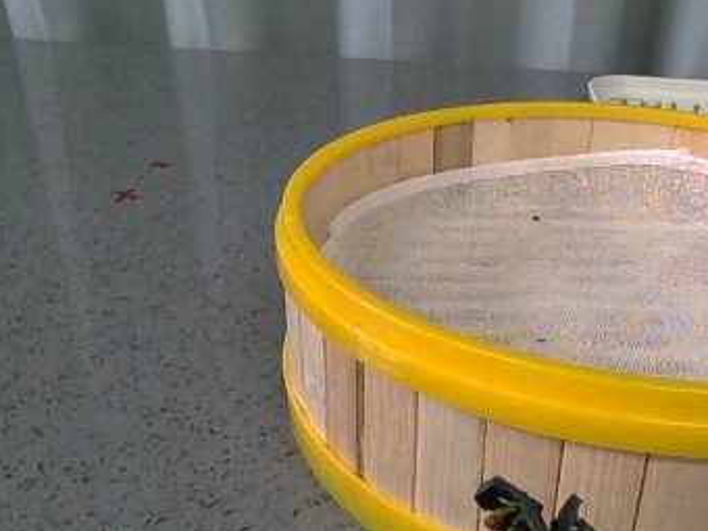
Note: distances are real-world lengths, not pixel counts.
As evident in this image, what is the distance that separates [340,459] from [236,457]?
41 millimetres

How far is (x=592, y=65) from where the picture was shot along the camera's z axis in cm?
72.4

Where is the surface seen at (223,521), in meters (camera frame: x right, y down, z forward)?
(-0.035, 0.069, 0.222)

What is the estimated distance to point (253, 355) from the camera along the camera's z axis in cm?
30.0

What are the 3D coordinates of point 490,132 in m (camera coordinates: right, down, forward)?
(0.056, -0.054, 0.343)

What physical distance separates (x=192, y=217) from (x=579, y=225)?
7.32 inches

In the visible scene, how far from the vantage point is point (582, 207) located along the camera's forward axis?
13.57 inches

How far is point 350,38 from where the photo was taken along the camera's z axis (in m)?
0.745

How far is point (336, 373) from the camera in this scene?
0.209 m

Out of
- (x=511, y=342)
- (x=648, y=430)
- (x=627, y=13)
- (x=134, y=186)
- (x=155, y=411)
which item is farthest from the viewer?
(x=627, y=13)

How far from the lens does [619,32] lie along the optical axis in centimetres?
71.8

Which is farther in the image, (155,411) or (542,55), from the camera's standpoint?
(542,55)

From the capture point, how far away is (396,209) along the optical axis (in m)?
0.321

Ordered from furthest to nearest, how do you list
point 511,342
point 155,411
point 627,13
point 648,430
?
point 627,13 > point 155,411 > point 511,342 > point 648,430

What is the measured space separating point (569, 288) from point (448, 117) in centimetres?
9.0

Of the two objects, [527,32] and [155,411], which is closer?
[155,411]

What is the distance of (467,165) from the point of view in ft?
1.133

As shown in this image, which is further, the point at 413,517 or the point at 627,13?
the point at 627,13

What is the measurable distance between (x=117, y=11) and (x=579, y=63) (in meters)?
0.404

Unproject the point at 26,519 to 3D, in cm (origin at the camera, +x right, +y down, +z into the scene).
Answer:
(-8.6, 6.8, 22.5)

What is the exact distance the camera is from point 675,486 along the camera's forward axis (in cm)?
16.5

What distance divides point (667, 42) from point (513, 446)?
2.085 ft

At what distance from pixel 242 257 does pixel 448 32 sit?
0.446 metres
